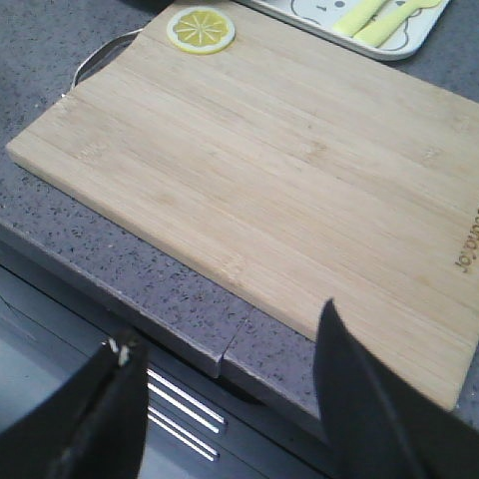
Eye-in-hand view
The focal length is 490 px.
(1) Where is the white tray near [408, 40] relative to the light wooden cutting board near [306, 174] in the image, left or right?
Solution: right
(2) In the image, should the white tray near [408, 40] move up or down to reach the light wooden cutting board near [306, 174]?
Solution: down
